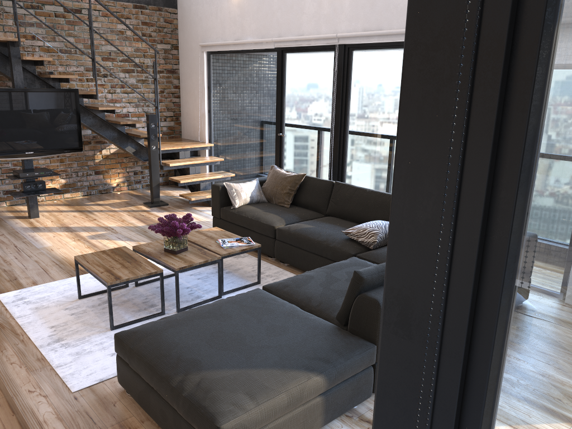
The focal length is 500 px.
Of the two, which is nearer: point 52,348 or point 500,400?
point 500,400

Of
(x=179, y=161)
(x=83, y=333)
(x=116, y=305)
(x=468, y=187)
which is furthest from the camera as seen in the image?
(x=179, y=161)

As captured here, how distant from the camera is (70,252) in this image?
483cm

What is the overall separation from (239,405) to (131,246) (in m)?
3.34

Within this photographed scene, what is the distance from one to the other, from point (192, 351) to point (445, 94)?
2081 mm

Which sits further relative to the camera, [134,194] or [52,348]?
[134,194]

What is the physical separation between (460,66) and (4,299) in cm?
411

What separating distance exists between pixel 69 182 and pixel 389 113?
4.53 metres

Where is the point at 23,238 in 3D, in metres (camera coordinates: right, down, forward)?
(-2.77, 0.17, 5.23)

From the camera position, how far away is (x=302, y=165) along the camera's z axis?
20.0 feet

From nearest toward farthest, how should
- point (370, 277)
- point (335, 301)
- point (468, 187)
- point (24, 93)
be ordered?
point (468, 187), point (370, 277), point (335, 301), point (24, 93)

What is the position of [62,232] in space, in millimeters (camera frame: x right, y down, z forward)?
(-2461, 110, 5462)

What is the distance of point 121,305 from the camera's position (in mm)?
3732

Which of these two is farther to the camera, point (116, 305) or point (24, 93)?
point (24, 93)

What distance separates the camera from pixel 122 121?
637cm

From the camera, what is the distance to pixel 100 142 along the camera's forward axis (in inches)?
279

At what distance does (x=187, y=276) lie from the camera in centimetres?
431

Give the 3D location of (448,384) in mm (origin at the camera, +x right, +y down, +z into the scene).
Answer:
(222, 222, 678)

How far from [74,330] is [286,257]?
76.0 inches

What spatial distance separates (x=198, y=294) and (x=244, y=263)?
0.78m

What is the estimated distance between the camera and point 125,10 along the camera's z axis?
6.93m

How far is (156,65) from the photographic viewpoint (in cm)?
634

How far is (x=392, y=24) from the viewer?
15.5 ft
